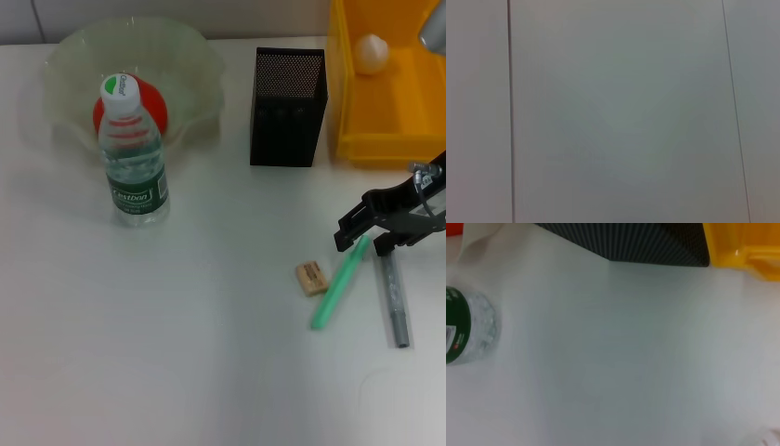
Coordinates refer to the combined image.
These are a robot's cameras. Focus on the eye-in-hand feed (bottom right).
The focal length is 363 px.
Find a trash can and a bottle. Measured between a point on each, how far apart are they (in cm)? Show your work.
Trash can: at (765, 223), depth: about 20.2 cm
Bottle: at (464, 326), depth: about 25.4 cm
Offset in the image plane: about 19.9 cm
Depth offset = 25.4 - 20.2 = 5.2 cm
Distance = sqrt(offset in the image plane^2 + depth offset^2) = sqrt(19.9^2 + 5.2^2) = 20.6 cm
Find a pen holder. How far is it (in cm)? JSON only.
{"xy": [627, 223], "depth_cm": 15.1}
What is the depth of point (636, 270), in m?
0.239
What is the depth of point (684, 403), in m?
0.217
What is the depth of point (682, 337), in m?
0.222
